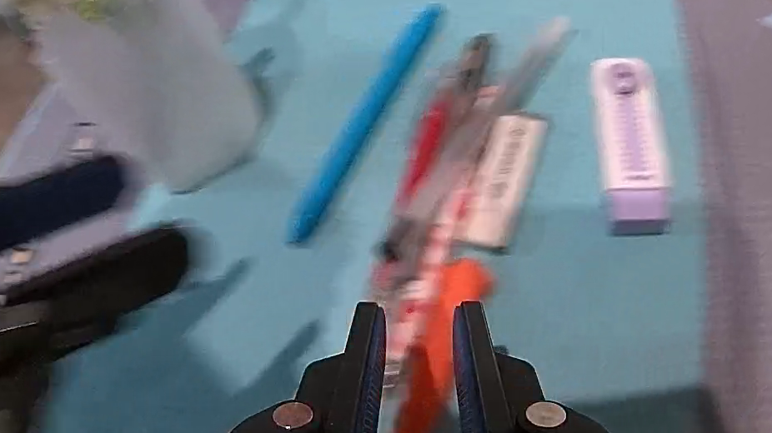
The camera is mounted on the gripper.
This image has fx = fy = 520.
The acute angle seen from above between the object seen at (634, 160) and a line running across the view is 80°.
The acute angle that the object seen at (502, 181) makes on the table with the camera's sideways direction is 66°.
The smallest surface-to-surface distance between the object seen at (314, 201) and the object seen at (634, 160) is 3.2 inches.
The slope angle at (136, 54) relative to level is 88°.
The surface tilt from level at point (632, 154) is 2°.
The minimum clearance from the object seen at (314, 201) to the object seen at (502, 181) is 2.1 inches.
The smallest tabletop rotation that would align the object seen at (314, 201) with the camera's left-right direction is 62°.
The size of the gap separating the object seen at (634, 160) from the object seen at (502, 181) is 0.8 inches.
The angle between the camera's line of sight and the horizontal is 56°.
